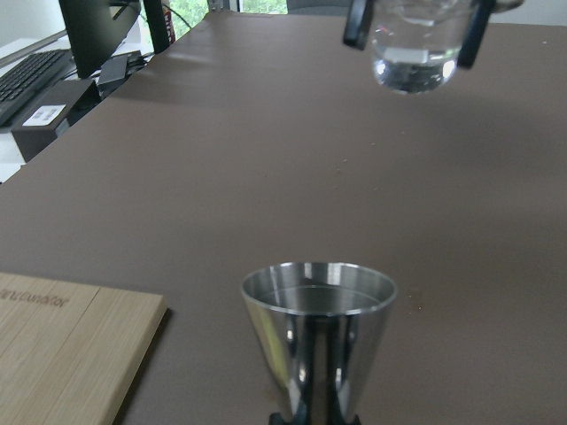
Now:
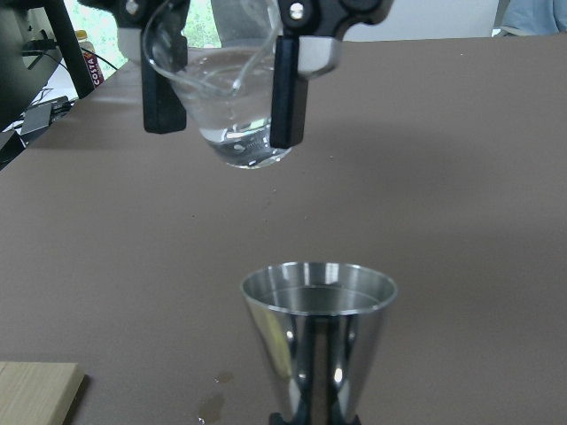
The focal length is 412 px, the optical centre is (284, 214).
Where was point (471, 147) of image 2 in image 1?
[549, 139]
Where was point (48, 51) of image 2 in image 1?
[131, 3]
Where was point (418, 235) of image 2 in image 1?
[488, 219]
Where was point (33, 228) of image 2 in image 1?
[116, 172]
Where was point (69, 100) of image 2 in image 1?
[142, 55]
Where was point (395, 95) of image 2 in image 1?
[471, 78]
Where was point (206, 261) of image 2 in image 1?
[278, 220]
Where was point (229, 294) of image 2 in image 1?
[300, 253]
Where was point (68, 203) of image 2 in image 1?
[148, 152]
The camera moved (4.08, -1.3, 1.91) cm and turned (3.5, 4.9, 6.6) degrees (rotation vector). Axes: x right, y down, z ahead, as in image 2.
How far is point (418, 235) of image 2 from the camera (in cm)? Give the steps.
In image 1: (488, 219)
Lens distortion: small
With the camera's turn undone = (488, 219) rotated by (-3.5, -4.9, -6.6) degrees = (447, 223)
Shift in x = 447 - 418 = 29 px
Pixels from centre = 447 - 284 = 163 px
Depth = (focal length · move right - pixels from centre · move ahead) / shift = (412 · 4.08 - 163 · 1.91) / 29 = (1680.96 - 311.33) / 29 = 1369.63 / 29 = 47.2 cm
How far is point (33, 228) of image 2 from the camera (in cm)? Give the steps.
In image 1: (116, 172)
Lens distortion: small
With the camera's turn undone = (116, 172) rotated by (-3.5, -4.9, -6.6) degrees = (72, 218)
Shift in x = 72 - 33 = 39 px
Pixels from centre = 72 - 284 = -212 px
Depth = (focal length · move right - pixels from centre · move ahead) / shift = (412 · 4.08 - (-212) · 1.91) / 39 = (1680.96 - (-404.92)) / 39 = 2085.88 / 39 = 53.5 cm
